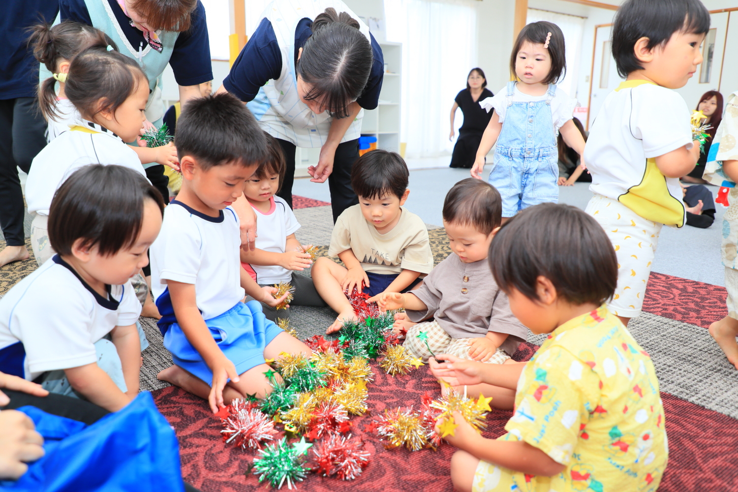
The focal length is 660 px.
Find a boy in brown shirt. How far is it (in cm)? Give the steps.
Location: (463, 287)
Endpoints: (455, 354), (473, 179)
Span in the image = √((473 − 455)² + (354 − 179)²) = 176 px
Real span ≈ 39.1 cm
Distance from the camera = focal length × real span ÷ span in the image = 660 × 39.1 ÷ 176 = 146.6 cm
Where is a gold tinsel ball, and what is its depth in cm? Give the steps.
Location: (403, 428)
Endpoints: (379, 418), (427, 440)
Span in the image = √((427 − 379)² + (440 − 418)²) = 53 px
Real span ≈ 9.2 cm
Distance from the camera = focal length × real span ÷ span in the image = 660 × 9.2 ÷ 53 = 114.6 cm
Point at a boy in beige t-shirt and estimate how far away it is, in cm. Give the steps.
Location: (373, 238)
Endpoints: (338, 329), (398, 156)
Span in the image = √((398 − 338)² + (329 − 156)²) = 183 px
Real span ≈ 48.8 cm
Distance from the camera = focal length × real span ÷ span in the image = 660 × 48.8 ÷ 183 = 176.0 cm
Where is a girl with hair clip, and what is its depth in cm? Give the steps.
Location: (92, 134)
Endpoints: (33, 251), (126, 57)
Span in the image = √((126 − 33)² + (251 − 57)²) = 215 px
Real span ≈ 44.2 cm
Distance from the camera = focal length × real span ÷ span in the image = 660 × 44.2 ÷ 215 = 135.7 cm
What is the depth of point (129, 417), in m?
0.916
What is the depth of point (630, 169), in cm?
137.6
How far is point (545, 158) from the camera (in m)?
2.034
